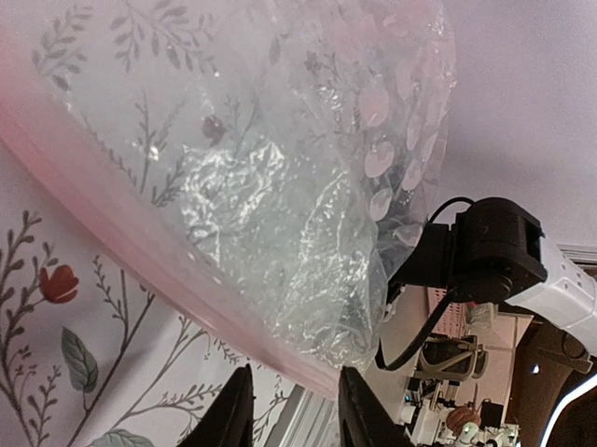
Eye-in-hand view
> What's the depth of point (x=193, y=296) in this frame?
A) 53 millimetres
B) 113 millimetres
B
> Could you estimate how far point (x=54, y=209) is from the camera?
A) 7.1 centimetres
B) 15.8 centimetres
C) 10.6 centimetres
A
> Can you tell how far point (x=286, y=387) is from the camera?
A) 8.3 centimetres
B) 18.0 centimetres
B
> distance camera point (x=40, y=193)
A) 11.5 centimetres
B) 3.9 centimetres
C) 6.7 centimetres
C
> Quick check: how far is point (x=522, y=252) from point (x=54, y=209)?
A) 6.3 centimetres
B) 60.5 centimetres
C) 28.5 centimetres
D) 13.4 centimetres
C
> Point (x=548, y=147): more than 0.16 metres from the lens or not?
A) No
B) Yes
B
